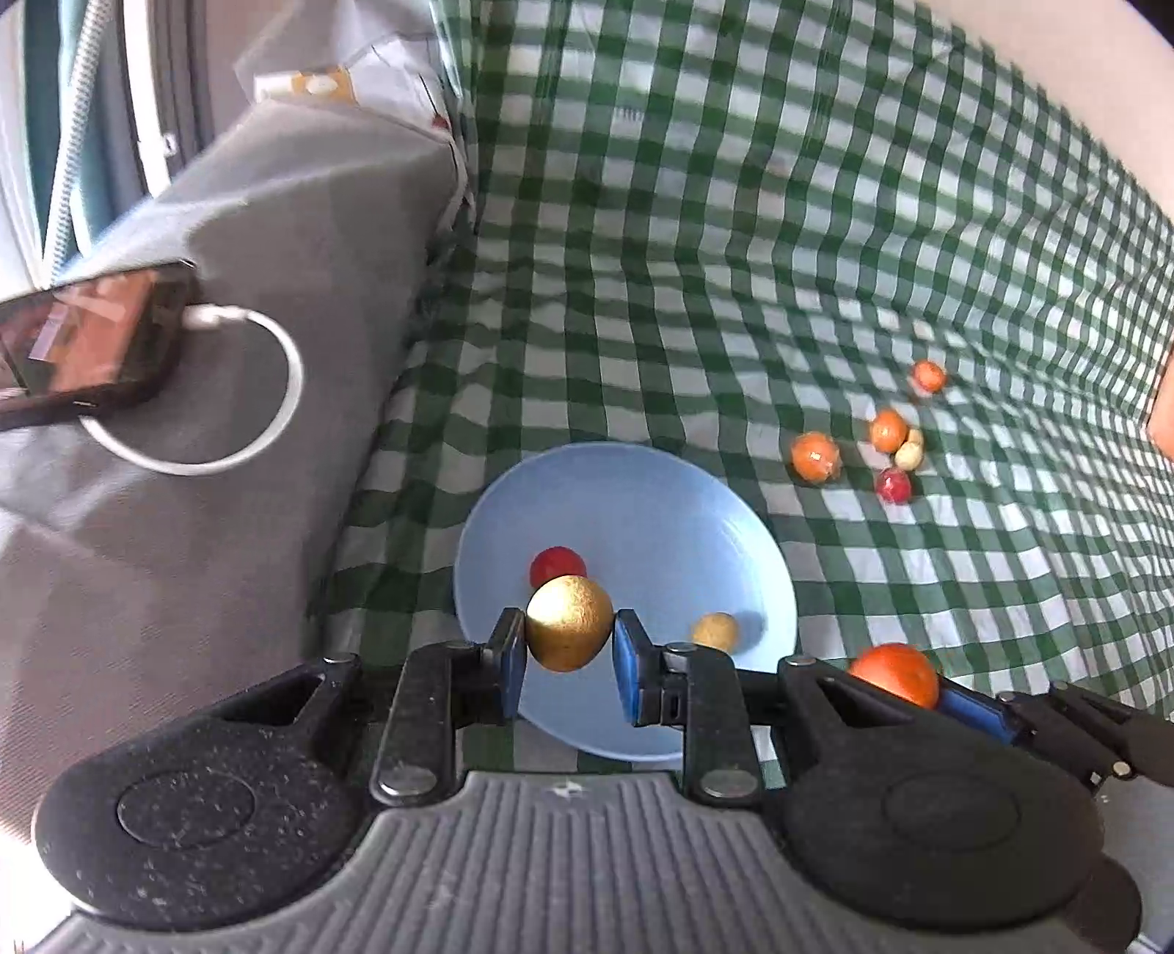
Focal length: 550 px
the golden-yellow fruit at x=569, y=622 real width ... 2 centimeters
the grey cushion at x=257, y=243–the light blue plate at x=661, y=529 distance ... 28 centimeters
